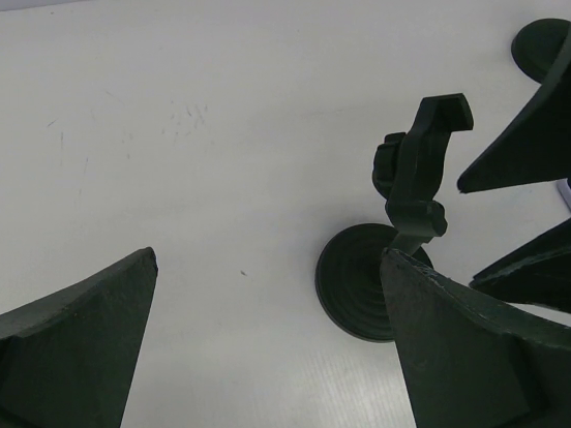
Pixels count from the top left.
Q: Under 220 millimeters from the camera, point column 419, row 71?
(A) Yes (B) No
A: B
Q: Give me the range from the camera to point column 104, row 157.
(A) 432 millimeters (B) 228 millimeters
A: A
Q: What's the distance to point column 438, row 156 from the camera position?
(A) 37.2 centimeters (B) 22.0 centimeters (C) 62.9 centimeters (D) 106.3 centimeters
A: B
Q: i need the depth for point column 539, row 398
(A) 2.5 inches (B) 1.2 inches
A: A
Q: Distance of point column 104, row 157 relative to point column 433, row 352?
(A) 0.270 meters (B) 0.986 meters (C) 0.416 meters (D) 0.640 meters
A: C
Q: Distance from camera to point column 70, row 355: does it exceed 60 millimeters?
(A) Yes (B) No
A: A
